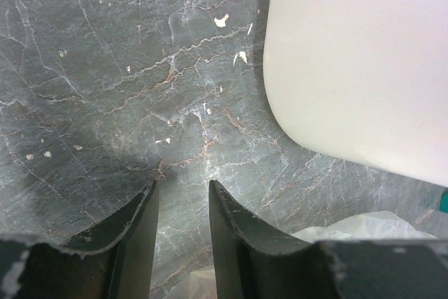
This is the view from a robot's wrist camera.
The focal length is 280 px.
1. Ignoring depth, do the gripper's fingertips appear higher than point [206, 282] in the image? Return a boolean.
True.
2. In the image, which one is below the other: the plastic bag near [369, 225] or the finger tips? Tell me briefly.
The plastic bag near [369, 225] appears below the finger tips in the image.
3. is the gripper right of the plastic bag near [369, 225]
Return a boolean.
False
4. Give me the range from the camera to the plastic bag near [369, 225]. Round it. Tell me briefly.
The range from the camera to the plastic bag near [369, 225] is 11 in.
